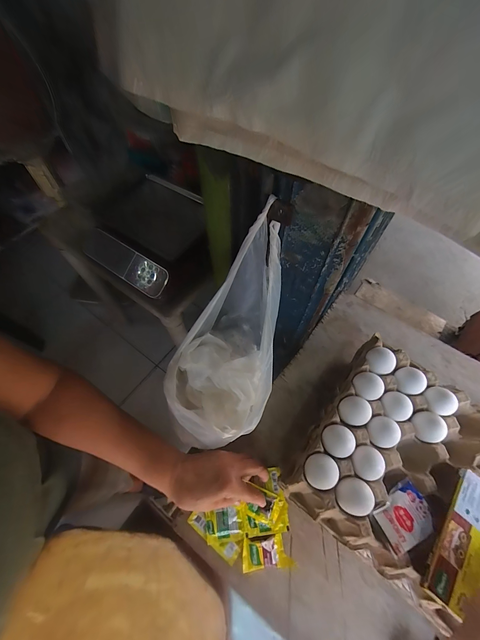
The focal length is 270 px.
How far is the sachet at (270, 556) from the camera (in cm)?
39.8
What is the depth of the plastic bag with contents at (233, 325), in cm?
35.9
